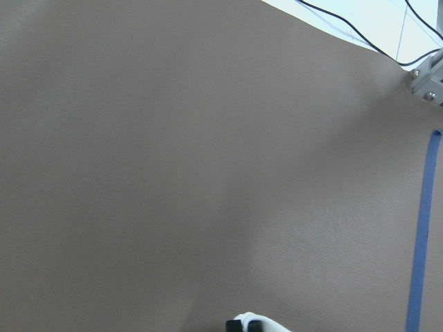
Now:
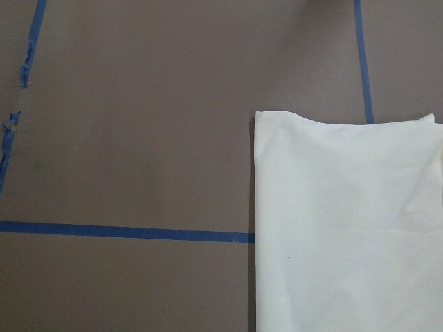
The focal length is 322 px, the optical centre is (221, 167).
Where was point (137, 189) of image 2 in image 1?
out of view
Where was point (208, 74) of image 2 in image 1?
[155, 175]
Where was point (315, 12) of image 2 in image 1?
[365, 138]
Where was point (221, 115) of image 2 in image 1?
[142, 253]
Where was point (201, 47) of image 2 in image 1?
[168, 130]
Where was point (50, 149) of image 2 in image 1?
out of view
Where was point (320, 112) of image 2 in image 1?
[322, 310]
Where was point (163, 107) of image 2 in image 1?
[50, 204]
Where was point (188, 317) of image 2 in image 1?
out of view
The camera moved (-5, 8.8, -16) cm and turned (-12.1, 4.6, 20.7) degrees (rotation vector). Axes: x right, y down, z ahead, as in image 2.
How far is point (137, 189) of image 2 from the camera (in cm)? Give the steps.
In image 1: out of view, so can't triangulate
Depth ≈ 32.5 cm
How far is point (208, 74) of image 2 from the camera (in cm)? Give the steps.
In image 1: (155, 175)
Lens distortion: small
Without the rotation = (155, 175) rotated by (12.1, -4.6, -20.7) degrees = (122, 136)
Disparity in x = 122 − 208 = -86 px
Pixels from centre = 122 − 221 = -99 px
Depth = (focal length × move right − pixels from centre × move ahead) ÷ disparity = (322 × (-5) − (-99) × (-16)) ÷ (-86) = (-1610 − 1584) ÷ (-86) = -3194 ÷ (-86) = 37.1 cm
